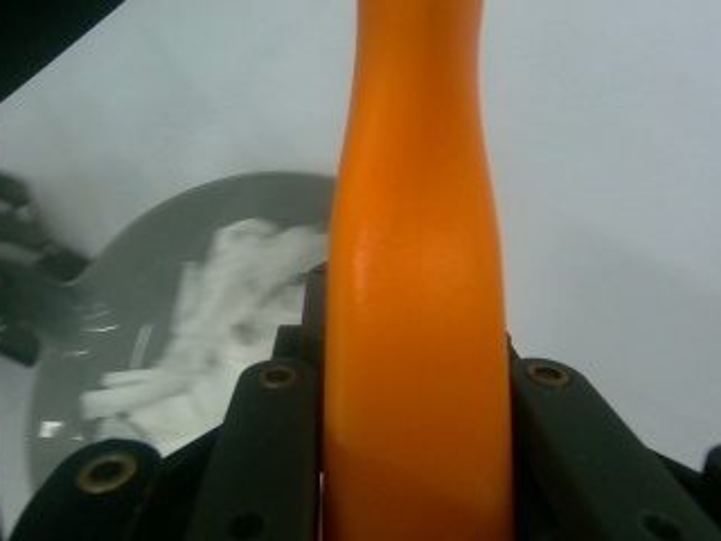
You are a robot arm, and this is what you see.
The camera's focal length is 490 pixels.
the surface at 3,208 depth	20.3 cm
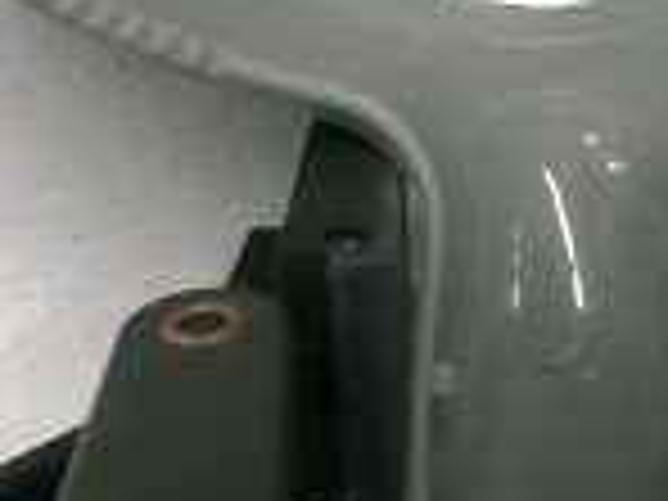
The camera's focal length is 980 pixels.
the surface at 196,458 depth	6.2 cm
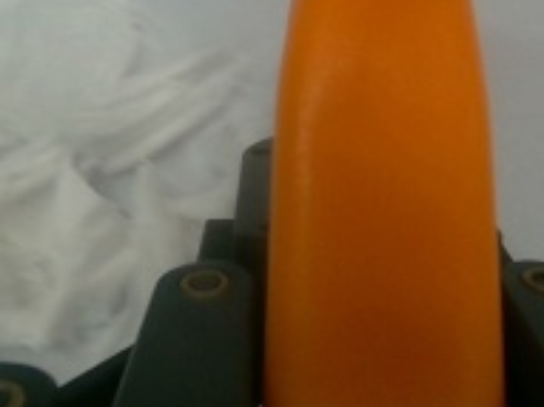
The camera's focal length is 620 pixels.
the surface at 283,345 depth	7.0 cm
